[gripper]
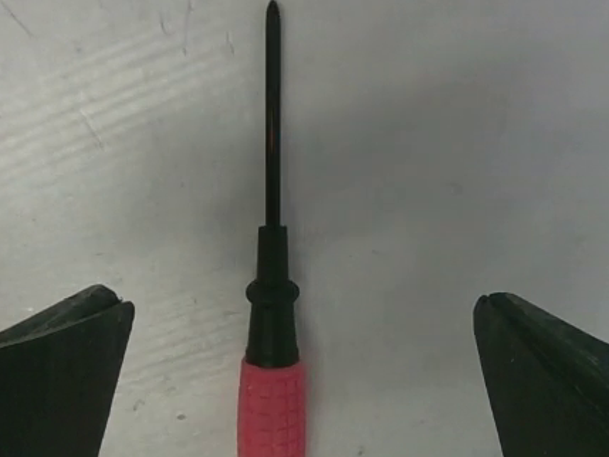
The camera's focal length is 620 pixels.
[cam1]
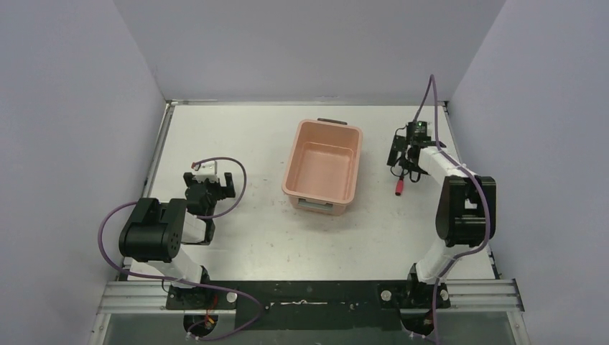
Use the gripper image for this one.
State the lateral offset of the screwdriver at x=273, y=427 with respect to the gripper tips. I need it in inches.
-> left: 0.3 in
